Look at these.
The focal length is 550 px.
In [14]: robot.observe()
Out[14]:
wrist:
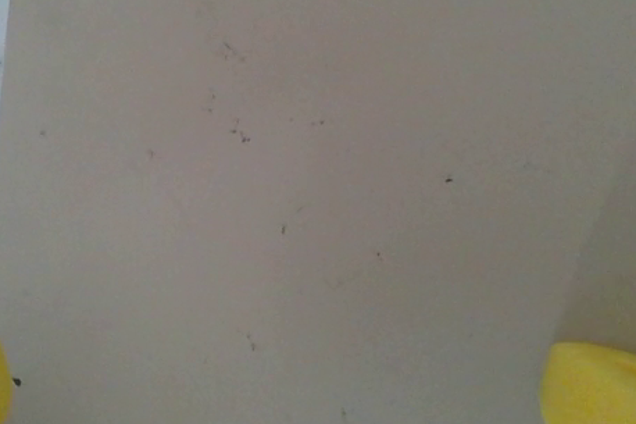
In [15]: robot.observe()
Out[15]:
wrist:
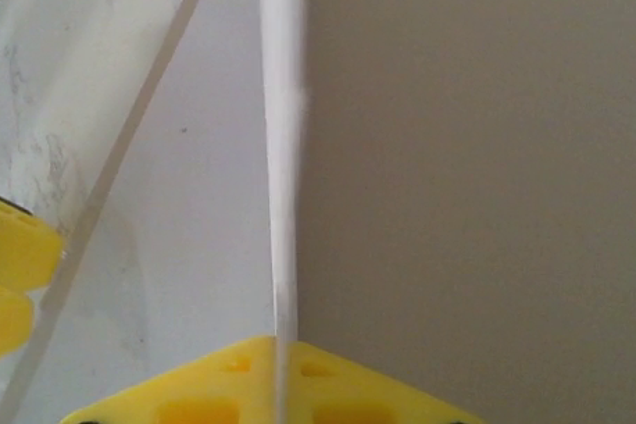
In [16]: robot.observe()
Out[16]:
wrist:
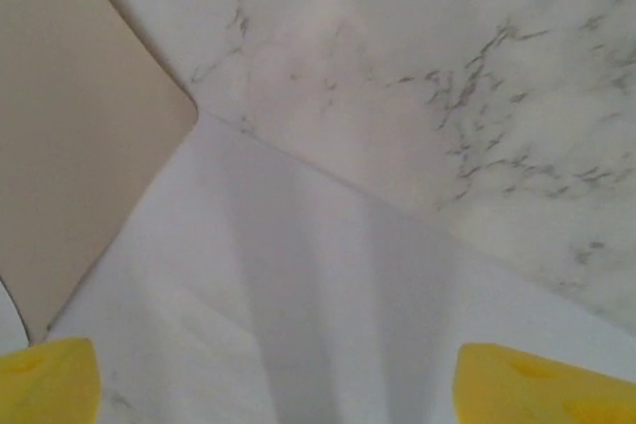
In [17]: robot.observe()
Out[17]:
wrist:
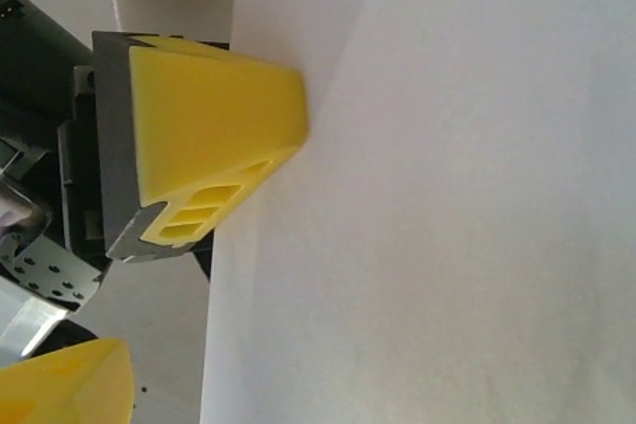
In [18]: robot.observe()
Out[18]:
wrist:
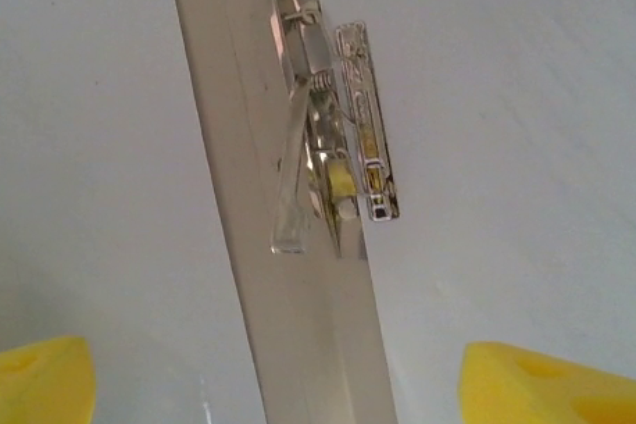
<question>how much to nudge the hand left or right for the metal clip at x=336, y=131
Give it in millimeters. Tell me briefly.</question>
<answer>Probably 21 millimeters to the right.</answer>
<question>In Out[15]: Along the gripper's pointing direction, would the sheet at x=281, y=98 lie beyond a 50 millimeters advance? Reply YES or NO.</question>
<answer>YES</answer>
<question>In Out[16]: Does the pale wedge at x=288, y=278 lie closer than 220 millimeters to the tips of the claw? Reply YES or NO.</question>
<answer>YES</answer>
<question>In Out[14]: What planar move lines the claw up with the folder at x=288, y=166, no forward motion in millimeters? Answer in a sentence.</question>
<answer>I'd say 2 millimeters to the right and 21 millimeters up.</answer>
